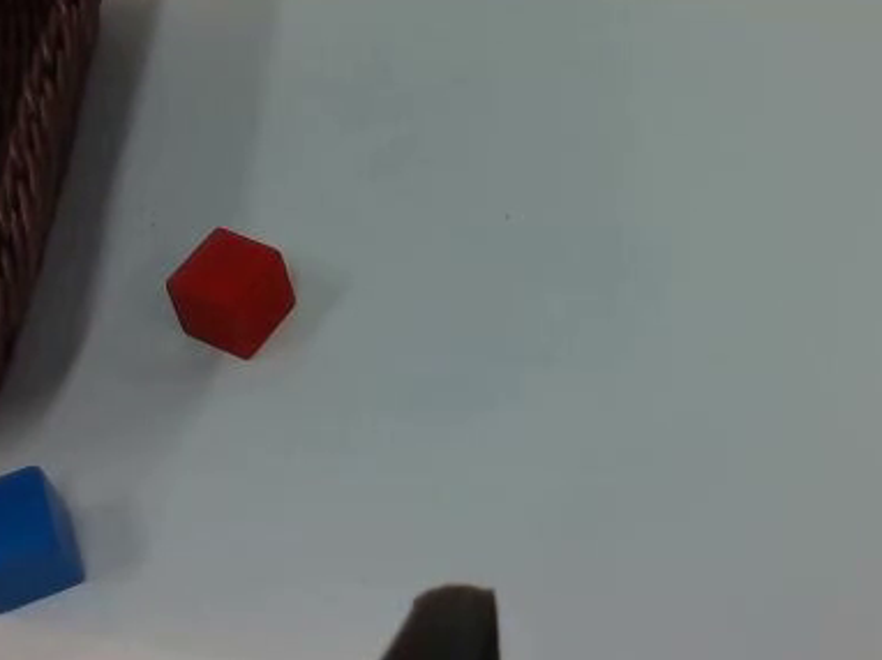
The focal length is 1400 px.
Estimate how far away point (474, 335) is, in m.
0.498
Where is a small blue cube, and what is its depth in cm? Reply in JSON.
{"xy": [15, 538], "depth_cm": 41.6}
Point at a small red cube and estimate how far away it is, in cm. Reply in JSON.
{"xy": [234, 294], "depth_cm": 47.9}
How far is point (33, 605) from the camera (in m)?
0.435
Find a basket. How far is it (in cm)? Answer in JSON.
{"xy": [51, 88], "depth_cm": 48.9}
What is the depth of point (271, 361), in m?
0.494
